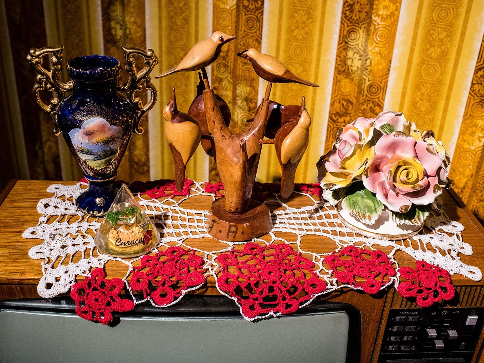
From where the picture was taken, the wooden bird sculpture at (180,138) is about 77 centimetres away.
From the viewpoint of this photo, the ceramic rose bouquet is 80 centimetres away.
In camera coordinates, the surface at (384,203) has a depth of 80 centimetres.
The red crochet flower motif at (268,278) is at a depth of 76 centimetres.
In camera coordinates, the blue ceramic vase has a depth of 81 centimetres.
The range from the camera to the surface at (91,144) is 82 centimetres.
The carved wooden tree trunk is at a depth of 80 centimetres.
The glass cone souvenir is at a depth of 79 centimetres.
